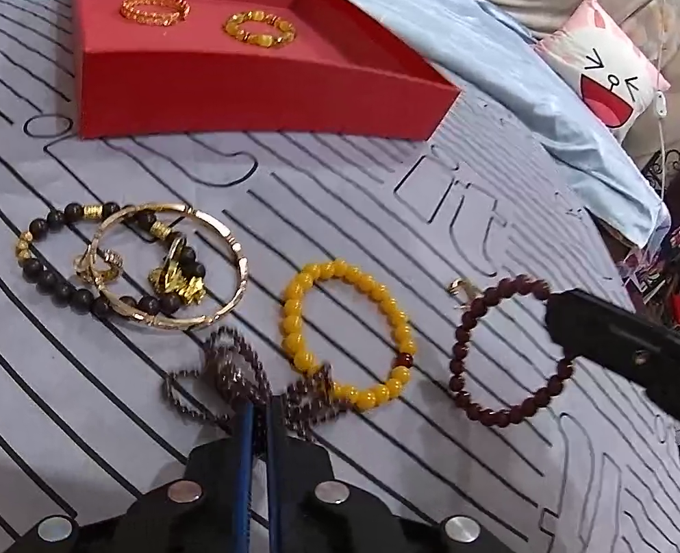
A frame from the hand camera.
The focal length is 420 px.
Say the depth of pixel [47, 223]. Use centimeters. 13.2
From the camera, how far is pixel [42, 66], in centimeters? 18.5
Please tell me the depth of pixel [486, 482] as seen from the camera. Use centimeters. 16.2
